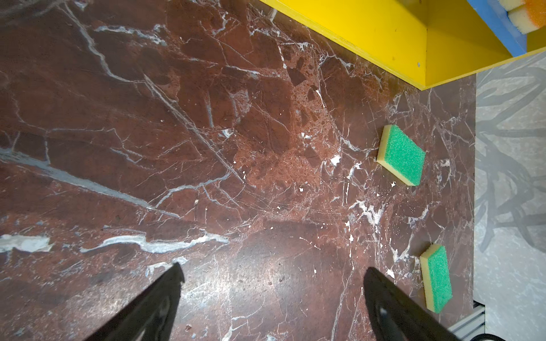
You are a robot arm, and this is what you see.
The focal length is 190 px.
lateral move to align with the blue board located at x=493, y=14	Right: 27.3 cm
lateral move to align with the marble located at x=192, y=123	Left: 8.3 cm
lateral move to align with the green sponge located at x=401, y=157	Right: 23.7 cm
the marble located at x=192, y=123 observed depth	20.2 cm
